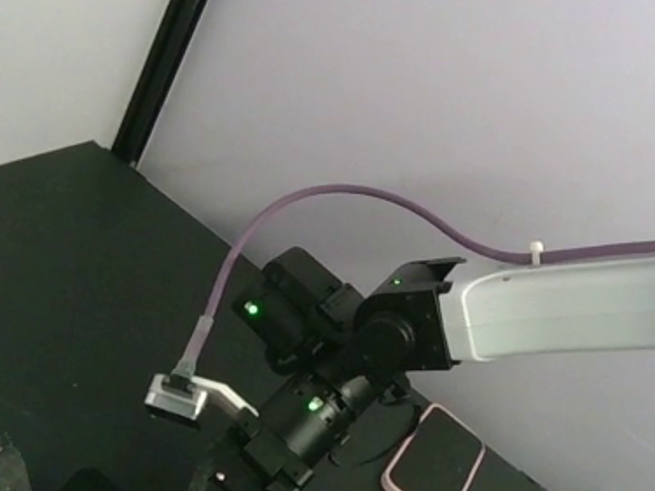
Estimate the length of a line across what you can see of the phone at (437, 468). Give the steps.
True span: about 7.8 cm
Edges: (402, 444), (466, 488)
Span in pixels = sqrt((466 - 402)^2 + (488 - 444)^2) = 78 px
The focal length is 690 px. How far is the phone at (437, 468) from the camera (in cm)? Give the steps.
Distance = focal length * true span / span in pixels = 690 * 7.8 / 78 = 69.0 cm
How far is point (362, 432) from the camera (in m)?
0.686
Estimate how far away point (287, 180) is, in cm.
82.6
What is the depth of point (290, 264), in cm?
49.9
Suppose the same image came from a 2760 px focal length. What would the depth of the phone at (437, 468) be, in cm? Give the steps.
Distance = focal length * true span / span in pixels = 2760 * 7.8 / 78 = 276.0 cm
